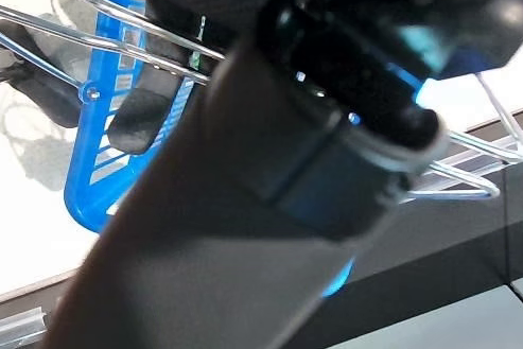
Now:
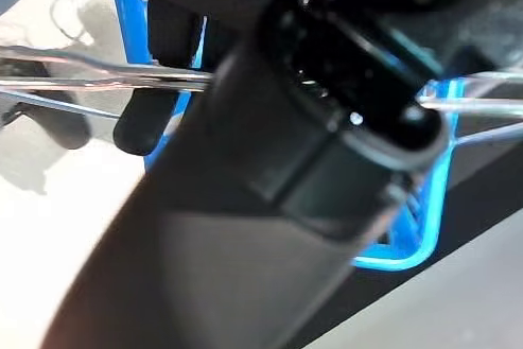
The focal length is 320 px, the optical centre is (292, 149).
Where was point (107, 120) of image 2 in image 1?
hidden
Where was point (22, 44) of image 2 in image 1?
out of view
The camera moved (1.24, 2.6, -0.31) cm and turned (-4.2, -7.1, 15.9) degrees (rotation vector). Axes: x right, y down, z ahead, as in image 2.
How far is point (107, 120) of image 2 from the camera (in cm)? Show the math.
In image 1: hidden, so can't triangulate
Depth by eye ≈ 53.9 cm
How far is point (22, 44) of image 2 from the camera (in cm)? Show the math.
In image 1: out of view, so can't triangulate
Depth by eye ≈ 46.8 cm
